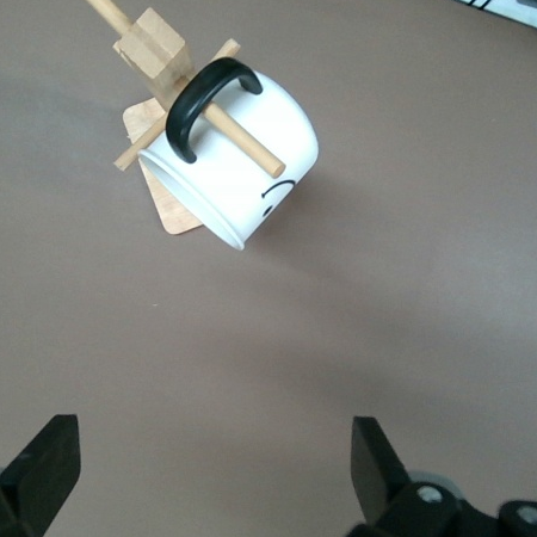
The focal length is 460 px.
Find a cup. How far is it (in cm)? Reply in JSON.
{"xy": [223, 189], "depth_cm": 27.5}
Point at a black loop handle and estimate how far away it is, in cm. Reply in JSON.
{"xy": [221, 71], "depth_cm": 24.3}
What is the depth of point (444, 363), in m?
0.582
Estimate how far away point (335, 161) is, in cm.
56.1
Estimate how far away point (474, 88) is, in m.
0.552
